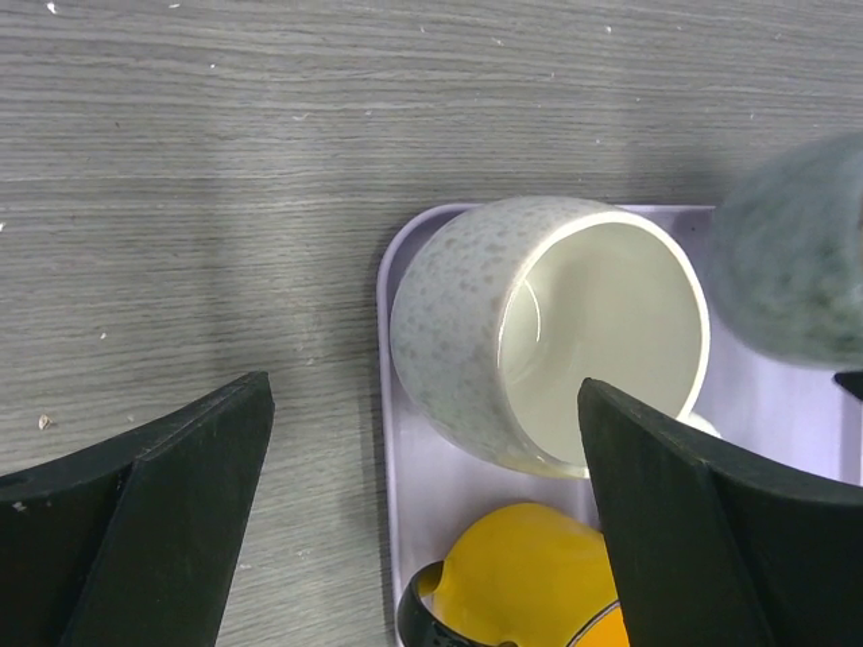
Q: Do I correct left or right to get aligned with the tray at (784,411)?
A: right
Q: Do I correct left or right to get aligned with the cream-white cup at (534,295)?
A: right
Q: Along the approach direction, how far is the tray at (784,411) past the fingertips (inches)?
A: 3.1
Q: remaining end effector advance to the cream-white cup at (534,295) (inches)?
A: 2.9
